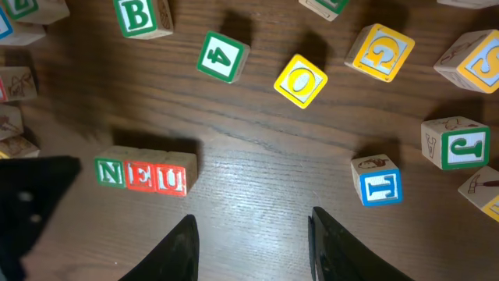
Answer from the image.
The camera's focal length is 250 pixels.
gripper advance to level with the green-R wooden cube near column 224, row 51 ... 124 millimetres
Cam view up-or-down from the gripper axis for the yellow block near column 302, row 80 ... up
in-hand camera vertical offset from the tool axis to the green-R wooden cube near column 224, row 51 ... up 52 millimetres
